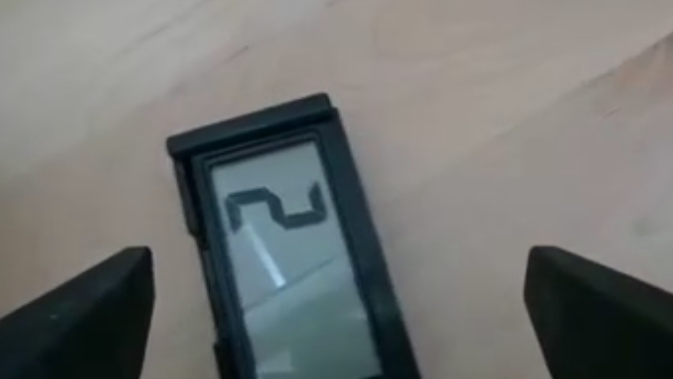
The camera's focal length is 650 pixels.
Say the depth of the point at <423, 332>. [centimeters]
13.0 centimeters.
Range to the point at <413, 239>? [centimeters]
13.6 centimeters.
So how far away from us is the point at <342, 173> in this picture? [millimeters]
128 millimeters.
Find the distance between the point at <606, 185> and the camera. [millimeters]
139 millimeters.
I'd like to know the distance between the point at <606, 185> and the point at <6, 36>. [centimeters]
14.2 centimeters.
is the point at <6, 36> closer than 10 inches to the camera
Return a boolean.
True
